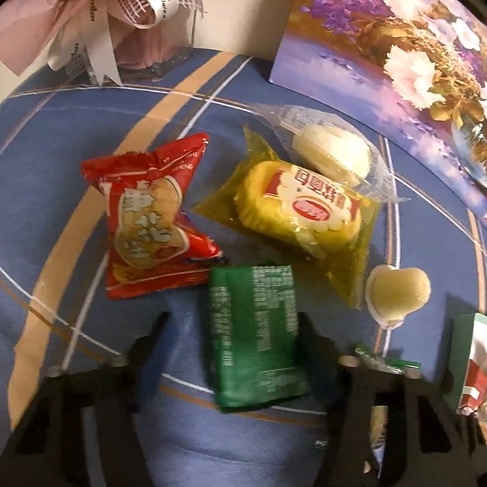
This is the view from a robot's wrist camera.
How far off is the green packet from whoever took this picture in cm?
about 10.3 cm
How far should the jaws open to grab the green packet in cm?
about 4.1 cm
